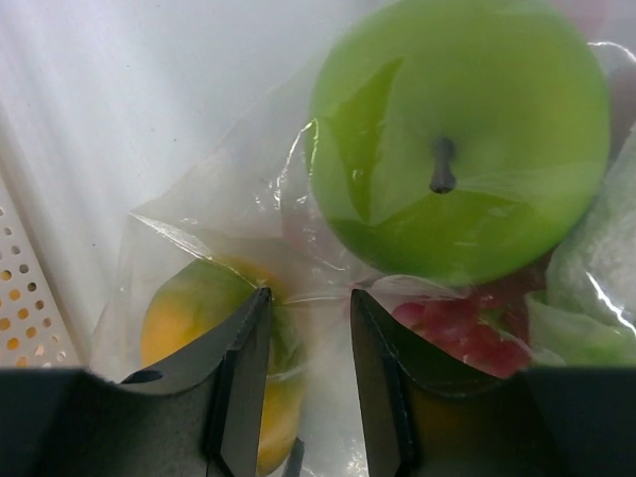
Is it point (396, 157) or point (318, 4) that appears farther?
point (318, 4)

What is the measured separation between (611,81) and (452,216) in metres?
0.080

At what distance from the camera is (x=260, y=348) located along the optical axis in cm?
11.9

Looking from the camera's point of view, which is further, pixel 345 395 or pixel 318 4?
pixel 345 395

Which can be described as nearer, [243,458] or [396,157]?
[243,458]

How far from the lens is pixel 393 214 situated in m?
0.119

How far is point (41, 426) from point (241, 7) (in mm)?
175

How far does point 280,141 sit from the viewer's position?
17.9 centimetres

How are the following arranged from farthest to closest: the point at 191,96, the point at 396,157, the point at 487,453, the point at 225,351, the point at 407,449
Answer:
1. the point at 191,96
2. the point at 396,157
3. the point at 225,351
4. the point at 407,449
5. the point at 487,453

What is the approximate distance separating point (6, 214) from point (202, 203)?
117 mm

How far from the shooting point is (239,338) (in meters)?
0.097

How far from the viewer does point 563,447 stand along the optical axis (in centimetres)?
3.0

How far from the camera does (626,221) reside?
0.096m

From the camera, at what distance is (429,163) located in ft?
0.370

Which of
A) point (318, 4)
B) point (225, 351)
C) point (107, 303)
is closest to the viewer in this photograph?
point (225, 351)

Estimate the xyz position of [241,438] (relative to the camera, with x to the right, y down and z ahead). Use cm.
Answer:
(-1.7, 4.4, 9.1)

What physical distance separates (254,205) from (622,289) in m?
0.140

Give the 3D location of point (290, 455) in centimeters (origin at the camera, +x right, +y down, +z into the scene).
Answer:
(-1.4, 10.6, 20.0)

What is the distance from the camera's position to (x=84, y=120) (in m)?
0.208

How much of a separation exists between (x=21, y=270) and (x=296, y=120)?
0.577ft

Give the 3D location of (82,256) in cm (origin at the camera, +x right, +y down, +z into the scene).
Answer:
(-13.5, 1.0, 23.6)

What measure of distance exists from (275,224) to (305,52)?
7.2 cm

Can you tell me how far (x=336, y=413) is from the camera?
212 millimetres
